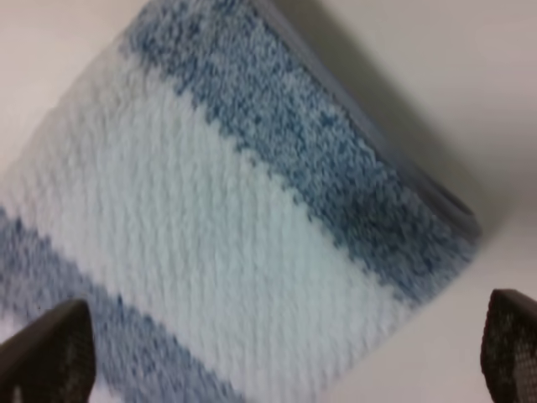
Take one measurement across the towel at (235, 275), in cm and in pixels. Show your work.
Real size ≈ 17.7 cm
Edge pixels: (64, 96), (334, 380)
Size in pixels = √((334 − 64)² + (380 − 96)²) = 392 px
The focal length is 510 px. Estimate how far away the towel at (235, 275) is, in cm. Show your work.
Distance from the camera = focal length × real size ÷ size in pixels = 510 × 17.7 ÷ 392 = 23.0 cm
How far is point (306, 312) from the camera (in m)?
0.231
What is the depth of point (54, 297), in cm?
24.4
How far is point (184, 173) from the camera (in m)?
0.216
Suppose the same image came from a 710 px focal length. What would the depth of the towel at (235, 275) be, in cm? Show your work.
Distance from the camera = focal length × real size ÷ size in pixels = 710 × 17.7 ÷ 392 = 32.1 cm
